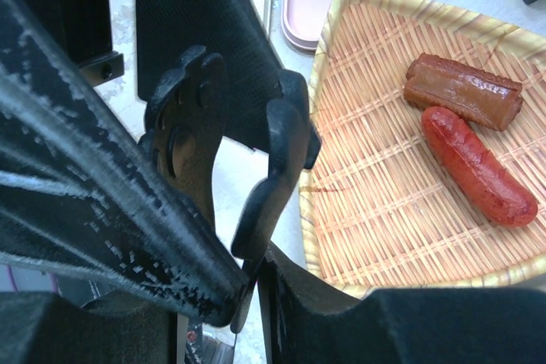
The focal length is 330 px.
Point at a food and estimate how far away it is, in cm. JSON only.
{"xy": [506, 202], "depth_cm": 20.2}
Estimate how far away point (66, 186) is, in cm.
6.9
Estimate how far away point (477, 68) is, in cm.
23.2
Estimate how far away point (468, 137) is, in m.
0.22
